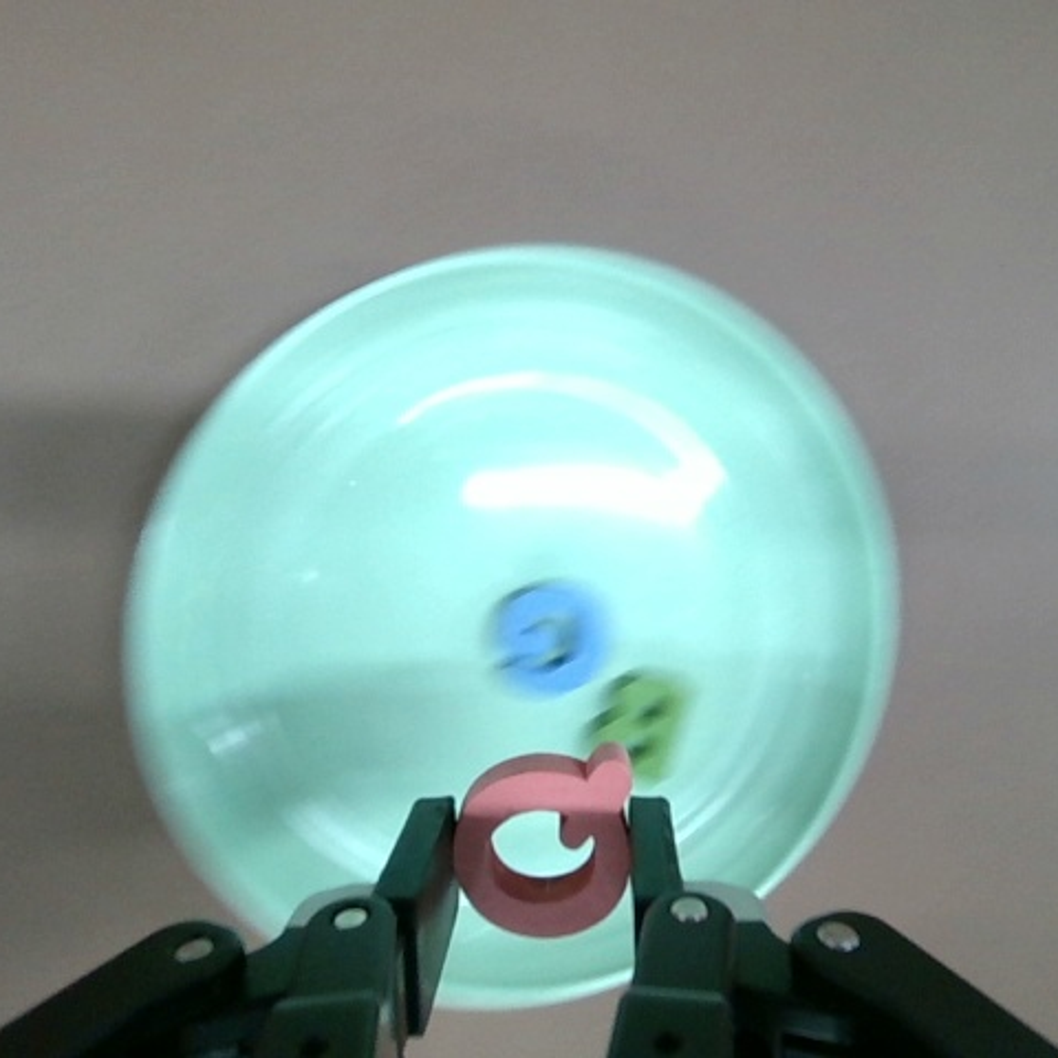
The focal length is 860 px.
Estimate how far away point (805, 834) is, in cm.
24.1
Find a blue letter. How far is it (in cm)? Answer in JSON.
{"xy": [543, 635], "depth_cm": 23.6}
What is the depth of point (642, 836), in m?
0.142
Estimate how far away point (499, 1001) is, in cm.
22.5
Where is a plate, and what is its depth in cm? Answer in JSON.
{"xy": [329, 554], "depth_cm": 21.9}
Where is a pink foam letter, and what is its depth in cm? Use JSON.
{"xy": [543, 904], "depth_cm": 14.8}
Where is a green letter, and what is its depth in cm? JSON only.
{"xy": [640, 715], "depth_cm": 24.5}
